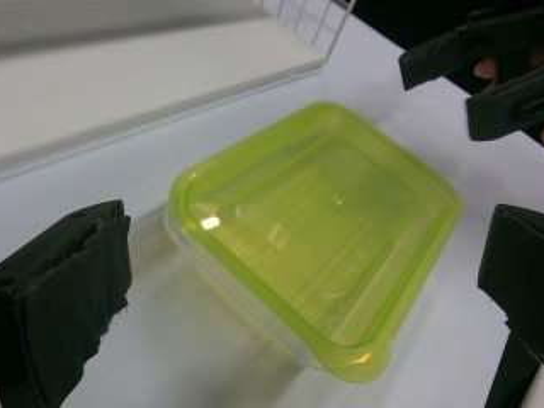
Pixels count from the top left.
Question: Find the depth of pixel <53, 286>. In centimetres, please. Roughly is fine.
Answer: Approximately 6 centimetres.

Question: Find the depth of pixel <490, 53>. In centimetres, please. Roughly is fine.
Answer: Approximately 23 centimetres.

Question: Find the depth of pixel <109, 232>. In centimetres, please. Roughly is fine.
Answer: Approximately 8 centimetres.

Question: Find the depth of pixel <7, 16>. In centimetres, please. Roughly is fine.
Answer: Approximately 24 centimetres.

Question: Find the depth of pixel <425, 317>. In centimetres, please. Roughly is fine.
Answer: Approximately 22 centimetres.

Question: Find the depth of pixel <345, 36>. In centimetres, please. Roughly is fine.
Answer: Approximately 46 centimetres.

